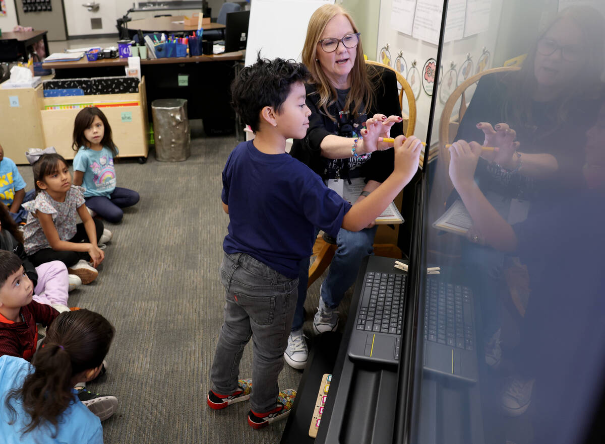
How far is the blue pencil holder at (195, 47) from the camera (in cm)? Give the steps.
Endpoints: (195, 36), (195, 56)
Real span ≈ 18.0 cm
Span in the image = 56 − 36 = 20 px
Focal length ≈ 490 px
Distance from the camera = focal length × real span / span in the image = 490 × 18.0 / 20 = 441.0 cm
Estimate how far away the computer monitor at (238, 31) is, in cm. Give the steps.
Endpoints: (238, 11), (235, 51)
Real span ≈ 36.7 cm
Span in the image = √((238 − 235)² + (51 − 11)²) = 40 px
Distance from the camera = focal length × real span / span in the image = 490 × 36.7 / 40 = 449.6 cm
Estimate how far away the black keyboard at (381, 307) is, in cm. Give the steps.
Endpoints: (383, 272), (378, 332)
Real span ≈ 15.9 cm
Span in the image = √((383 − 378)² + (332 − 272)²) = 60 px
Distance from the camera = focal length × real span / span in the image = 490 × 15.9 / 60 = 129.8 cm
